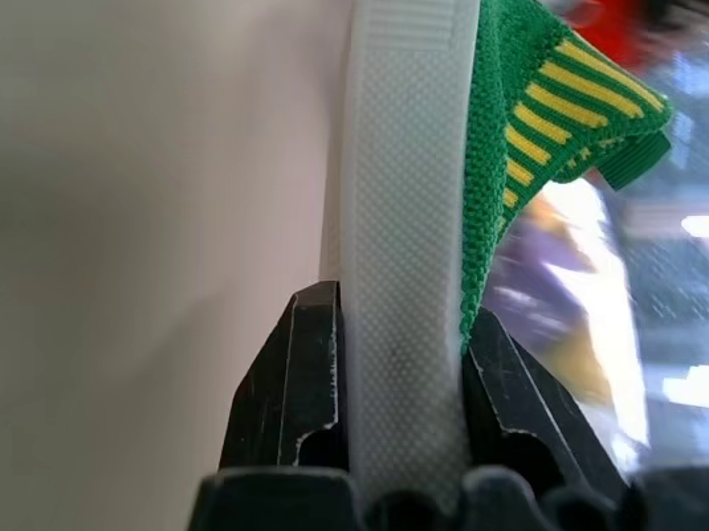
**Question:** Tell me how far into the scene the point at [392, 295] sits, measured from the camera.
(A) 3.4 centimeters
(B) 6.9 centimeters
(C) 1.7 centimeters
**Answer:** (B)

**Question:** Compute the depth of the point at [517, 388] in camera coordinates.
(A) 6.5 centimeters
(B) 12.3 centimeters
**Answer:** (A)

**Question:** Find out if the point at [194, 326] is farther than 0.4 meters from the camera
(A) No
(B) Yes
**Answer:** (A)

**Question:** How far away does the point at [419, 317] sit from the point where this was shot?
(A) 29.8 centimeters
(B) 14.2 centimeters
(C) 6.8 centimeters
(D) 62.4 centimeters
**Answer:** (C)

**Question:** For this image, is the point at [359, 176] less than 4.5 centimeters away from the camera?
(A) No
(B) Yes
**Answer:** (A)

